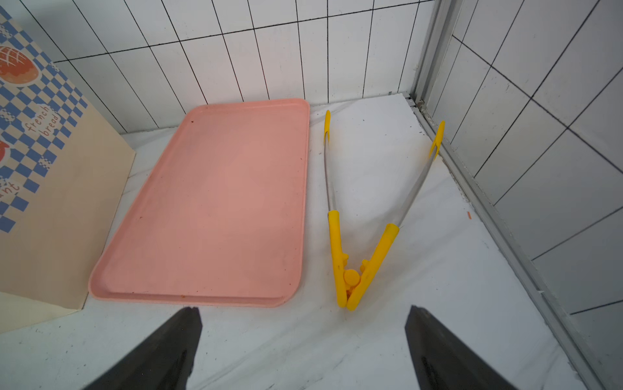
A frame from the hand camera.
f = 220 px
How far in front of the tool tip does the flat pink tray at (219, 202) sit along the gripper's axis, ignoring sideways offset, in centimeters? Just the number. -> 22.7
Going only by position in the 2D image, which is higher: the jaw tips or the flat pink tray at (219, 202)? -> the flat pink tray at (219, 202)
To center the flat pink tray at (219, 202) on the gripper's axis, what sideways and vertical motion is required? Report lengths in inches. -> left: 5.1, then down: 2.7
